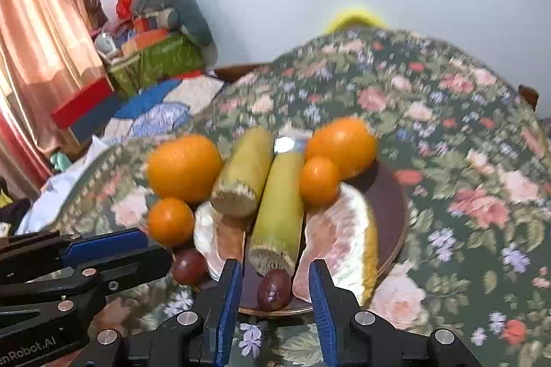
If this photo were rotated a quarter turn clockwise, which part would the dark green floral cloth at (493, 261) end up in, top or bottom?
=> bottom
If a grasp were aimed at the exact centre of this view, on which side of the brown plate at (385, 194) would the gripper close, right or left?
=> left
